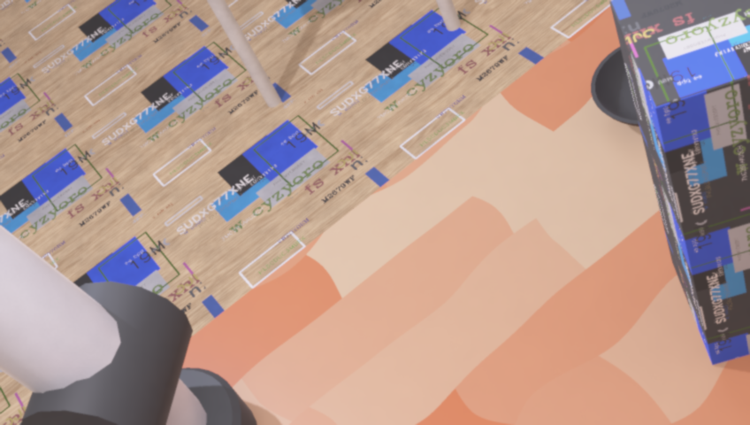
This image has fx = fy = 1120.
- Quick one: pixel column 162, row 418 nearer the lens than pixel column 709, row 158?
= no
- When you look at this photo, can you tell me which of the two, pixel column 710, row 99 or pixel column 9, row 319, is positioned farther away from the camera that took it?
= pixel column 9, row 319
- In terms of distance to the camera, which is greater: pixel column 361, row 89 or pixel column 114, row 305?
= pixel column 361, row 89
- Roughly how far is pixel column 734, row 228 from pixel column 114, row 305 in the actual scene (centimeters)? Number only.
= 32.8
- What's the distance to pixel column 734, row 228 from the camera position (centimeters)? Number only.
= 53.6
